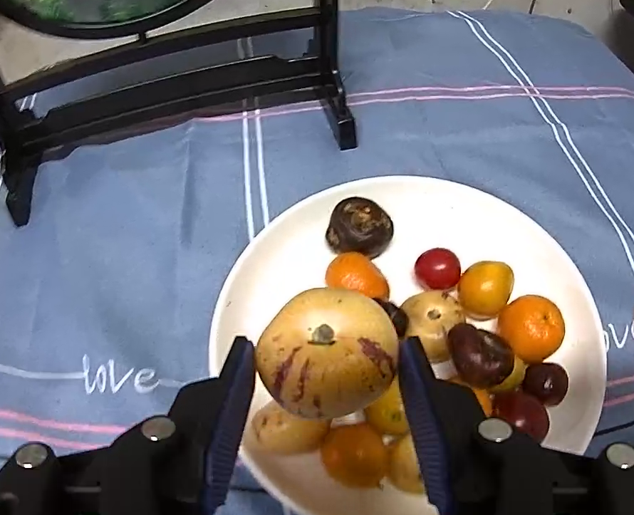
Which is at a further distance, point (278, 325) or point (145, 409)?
point (145, 409)

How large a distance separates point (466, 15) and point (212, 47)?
354 millimetres

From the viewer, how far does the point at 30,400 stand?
0.851 ft

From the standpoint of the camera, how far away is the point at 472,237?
1.036 feet

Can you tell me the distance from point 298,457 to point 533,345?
0.517 feet

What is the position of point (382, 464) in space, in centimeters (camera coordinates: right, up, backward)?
(3.4, -11.1, -21.5)

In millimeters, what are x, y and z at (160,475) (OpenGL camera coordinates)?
(-29, -41, -70)

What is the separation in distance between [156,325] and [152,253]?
6.5 centimetres

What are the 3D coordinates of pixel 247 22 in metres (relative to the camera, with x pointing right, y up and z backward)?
(-0.064, 0.211, -0.351)

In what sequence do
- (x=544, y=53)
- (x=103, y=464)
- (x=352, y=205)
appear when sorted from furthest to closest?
(x=544, y=53), (x=352, y=205), (x=103, y=464)

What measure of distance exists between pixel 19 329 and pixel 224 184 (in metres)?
0.220

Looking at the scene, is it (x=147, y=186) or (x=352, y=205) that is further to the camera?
(x=147, y=186)

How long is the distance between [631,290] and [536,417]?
164 millimetres

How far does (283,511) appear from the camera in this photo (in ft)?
0.743

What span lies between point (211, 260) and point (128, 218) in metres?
0.094

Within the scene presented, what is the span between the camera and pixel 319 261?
12.33 inches

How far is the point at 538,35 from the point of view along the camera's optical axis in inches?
19.51

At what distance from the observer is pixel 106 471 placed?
0.213 feet

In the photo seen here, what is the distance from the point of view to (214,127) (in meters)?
0.421

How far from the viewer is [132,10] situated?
312 mm

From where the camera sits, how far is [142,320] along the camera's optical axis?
29.9 cm

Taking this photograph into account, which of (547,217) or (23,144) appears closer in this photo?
(547,217)

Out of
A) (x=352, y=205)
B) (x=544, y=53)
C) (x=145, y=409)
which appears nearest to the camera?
(x=145, y=409)
